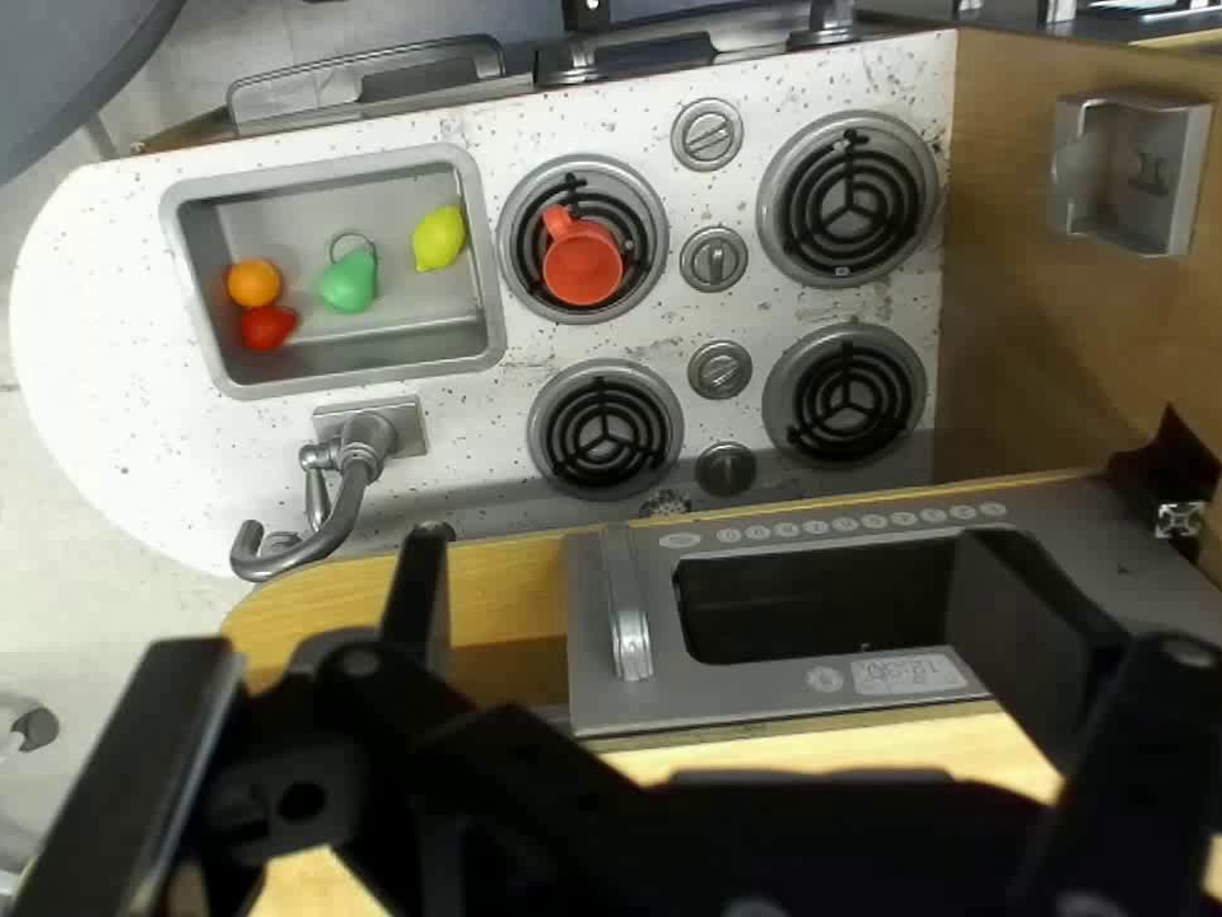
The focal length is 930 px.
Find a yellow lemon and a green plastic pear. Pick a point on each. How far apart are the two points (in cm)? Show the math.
Yellow lemon: at (439, 238), depth ~ 75.0 cm
Green plastic pear: at (350, 280), depth ~ 75.9 cm
Offset in the image plane ~ 8.0 cm
Depth offset = 75.9 - 75.0 = 0.9 cm
Total distance = sqrt(offset in the image plane**2 + depth offset**2) = sqrt(8.0**2 + 0.9**2) = 8.1 cm
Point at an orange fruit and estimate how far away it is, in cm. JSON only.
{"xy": [253, 283], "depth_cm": 76.2}
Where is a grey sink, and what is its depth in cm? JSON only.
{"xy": [331, 381], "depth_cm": 77.3}
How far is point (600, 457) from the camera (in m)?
0.792
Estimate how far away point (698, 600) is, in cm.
49.1
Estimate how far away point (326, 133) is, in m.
0.687
